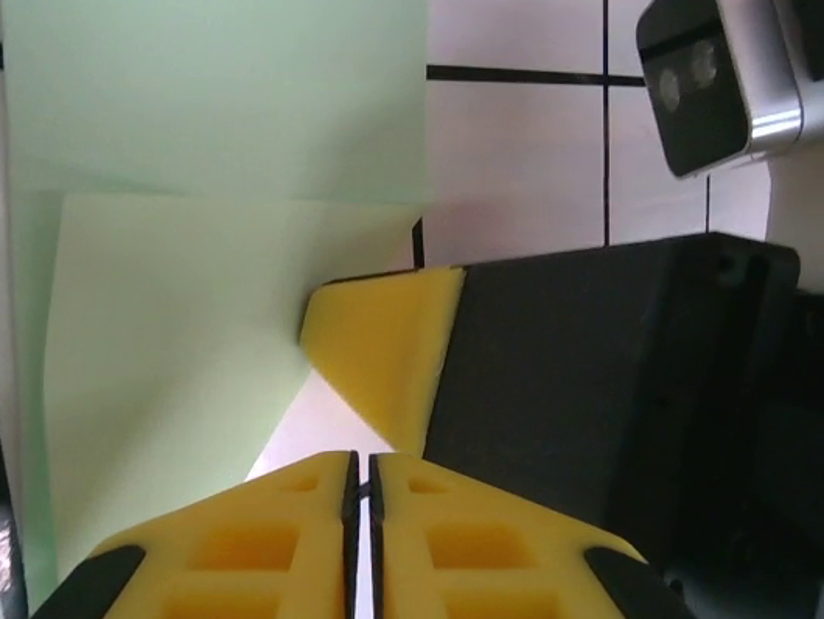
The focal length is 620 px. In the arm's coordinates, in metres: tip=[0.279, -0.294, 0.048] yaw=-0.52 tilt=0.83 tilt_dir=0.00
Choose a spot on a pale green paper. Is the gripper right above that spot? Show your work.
Pale green paper: pixel (215, 38)
Spot straight below the gripper: (225, 413)
Error right in the picture ≈ -0.001 m
Error up in the picture ≈ 0.073 m
Picture right, in the arm's axes = (cos(yaw), sin(yaw)) = (cos(-0.52), sin(-0.52)) = (0.868, -0.497)
Picture up, in the arm's axes = (-sin(yaw), cos(yaw)) = (0.497, 0.868)
Move = error right × picture right + error up × picture up = -0.001 × (0.868, -0.497) + 0.073 × (0.497, 0.868) = (0.035, 0.064) m
New position = tip + move = (0.279, -0.294) + (0.035, 0.064) = (0.314, -0.230) m
Length of the move = √(0.035² + 0.064²) = 0.073 m
Lined up (within 0.02 m)? 0.073 ≥ 0.02, so no
